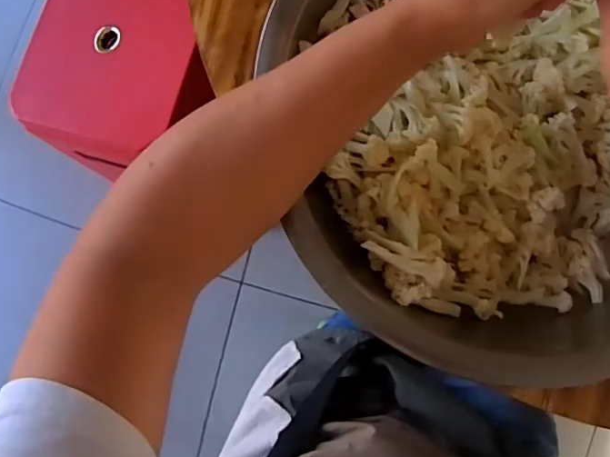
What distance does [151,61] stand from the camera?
699mm

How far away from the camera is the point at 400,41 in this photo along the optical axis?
25.4cm

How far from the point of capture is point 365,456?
1.416 feet

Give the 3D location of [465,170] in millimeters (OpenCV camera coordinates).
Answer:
(105, -38, 356)

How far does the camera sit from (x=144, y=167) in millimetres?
267

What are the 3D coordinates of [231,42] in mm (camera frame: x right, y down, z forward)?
(-63, -154, 447)

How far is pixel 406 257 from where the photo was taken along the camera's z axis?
322mm

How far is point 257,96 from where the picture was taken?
0.26 m

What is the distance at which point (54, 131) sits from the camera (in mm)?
693

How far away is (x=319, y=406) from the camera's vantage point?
0.48 m

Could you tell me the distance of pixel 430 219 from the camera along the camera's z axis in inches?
13.57
